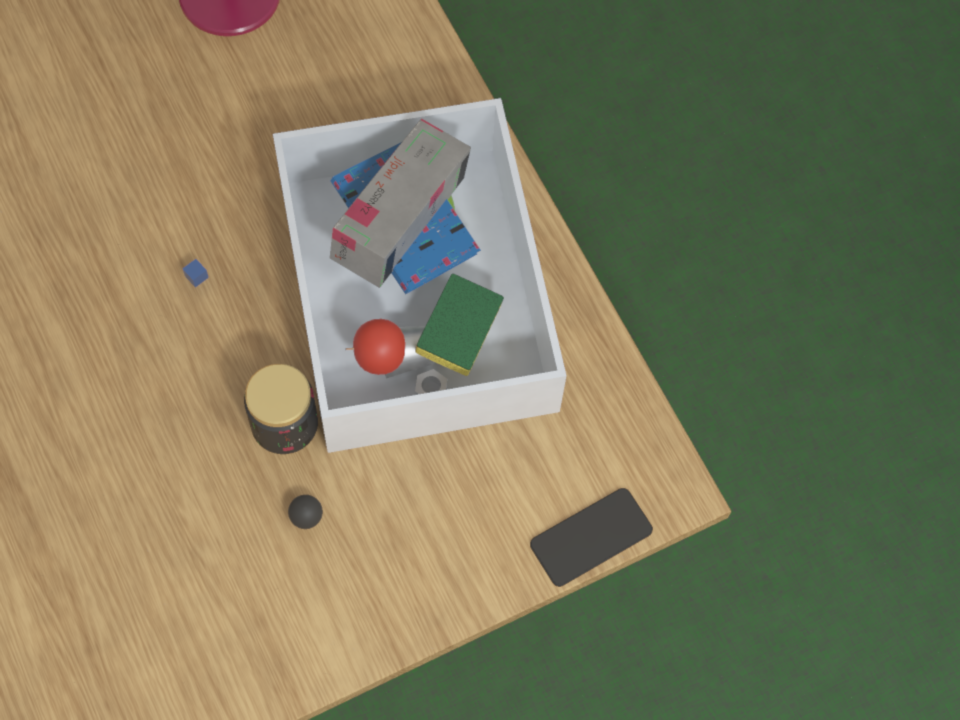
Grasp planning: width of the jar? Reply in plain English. Somewhere near 0.08 m.
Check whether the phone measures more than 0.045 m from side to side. Yes
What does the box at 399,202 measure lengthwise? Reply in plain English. My estimate is 0.22 m.
